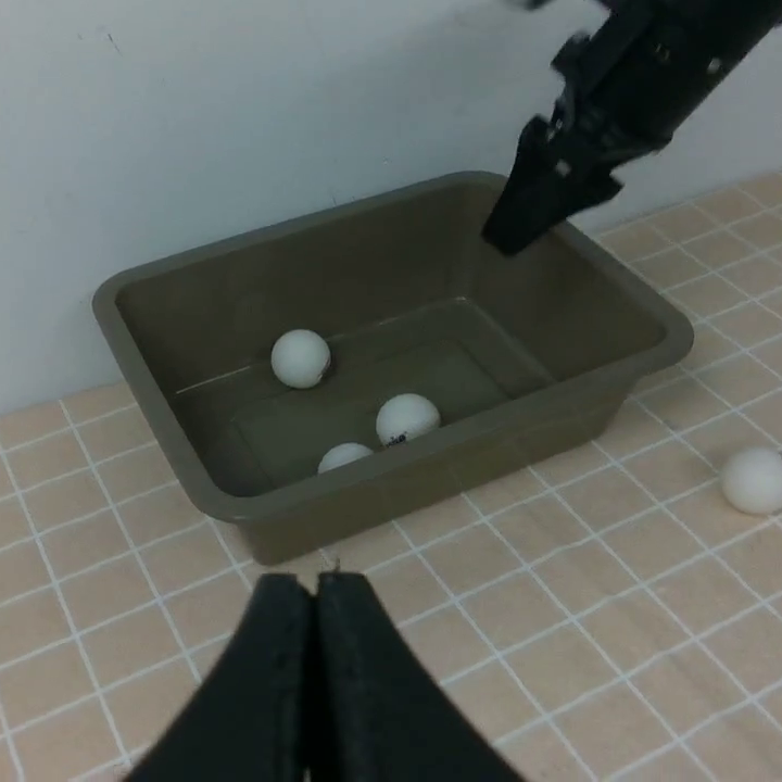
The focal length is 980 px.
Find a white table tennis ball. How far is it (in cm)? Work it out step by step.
Position in the image: (758, 479)
Endpoints: (758, 448), (758, 514)
Size in the image = 514 - 448 = 66 px
True size: about 3.8 cm
Distance from the camera = focal length * true size / size in the image = 980 * 3.8 / 66 = 56.4 cm
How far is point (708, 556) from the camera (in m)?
0.555
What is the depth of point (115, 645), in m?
0.527
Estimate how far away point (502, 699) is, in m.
0.494
